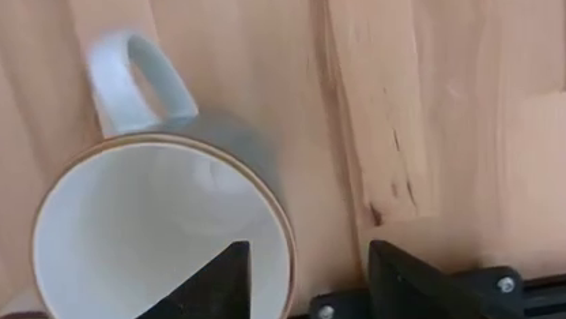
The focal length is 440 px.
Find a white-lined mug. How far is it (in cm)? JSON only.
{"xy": [172, 177], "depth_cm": 25.7}
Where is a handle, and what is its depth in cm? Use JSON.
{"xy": [123, 49], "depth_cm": 15.6}
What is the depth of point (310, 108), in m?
0.252
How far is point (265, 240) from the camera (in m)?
0.146
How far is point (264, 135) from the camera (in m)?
0.257
